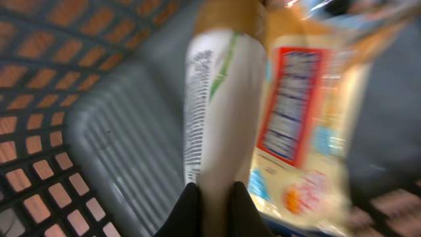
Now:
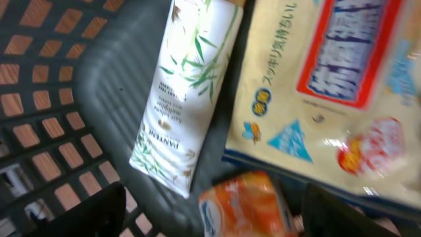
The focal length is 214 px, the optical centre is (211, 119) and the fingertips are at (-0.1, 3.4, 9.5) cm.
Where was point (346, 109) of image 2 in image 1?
[289, 166]
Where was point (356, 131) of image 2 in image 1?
[297, 182]
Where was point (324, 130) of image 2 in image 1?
[276, 180]
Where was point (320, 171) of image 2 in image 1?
[275, 210]
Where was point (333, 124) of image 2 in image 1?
[281, 176]
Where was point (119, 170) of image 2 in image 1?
[105, 205]
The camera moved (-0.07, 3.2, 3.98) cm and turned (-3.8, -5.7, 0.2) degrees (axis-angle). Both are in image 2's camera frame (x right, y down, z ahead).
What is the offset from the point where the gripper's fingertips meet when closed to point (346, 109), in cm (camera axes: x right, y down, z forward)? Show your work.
Match in image 1: (289, 166)
Lens distortion: small
Corrected for the turn = (289, 166) rotated by (3.8, 5.7, -0.2) degrees = (313, 153)
Disparity in y = 153 - 109 = 44 px
Pixels from centre = 153 - 119 = 34 px
Depth = (focal length * move down - pixels from centre * move ahead) / disparity = (214 * 3.2 - 34 * 3.98) / 44 = (684.8 - 135.32) / 44 = 549.48 / 44 = 12.5 cm
Right of the camera = (x - centre x) * depth / focal length = (346 - 211) * 12.5 / 214 = 7.9 cm
Down from the camera = (y - centre y) * depth / focal length = (109 - 119) * 12.5 / 214 = -0.6 cm
From the fingertips = (right, down, depth) - fingertips = (7.9, -0.6, 12.5) - (-0.1, 3.4, 9.5) = (8.0, -4.0, 3.0) cm
Would the fingertips close on that exact spot? no
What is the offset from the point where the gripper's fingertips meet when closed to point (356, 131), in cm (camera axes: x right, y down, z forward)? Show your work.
Match in image 1: (297, 182)
Lens distortion: small
Corrected for the turn = (297, 182) rotated by (3.8, 5.7, -0.2) degrees = (321, 169)
Disparity in y = 169 - 131 = 38 px
Pixels from centre = 169 - 119 = 50 px
Depth = (focal length * move down - pixels from centre * move ahead) / disparity = (214 * 3.2 - 50 * 3.98) / 38 = (684.8 - 199) / 38 = 485.8 / 38 = 12.8 cm
Right of the camera = (x - centre x) * depth / focal length = (356 - 211) * 12.8 / 214 = 8.7 cm
Down from the camera = (y - centre y) * depth / focal length = (131 - 119) * 12.8 / 214 = 0.7 cm
From the fingertips = (right, down, depth) - fingertips = (8.7, 0.7, 12.8) - (-0.1, 3.4, 9.5) = (8.8, -2.7, 3.3) cm
Would the fingertips close on that exact spot? no
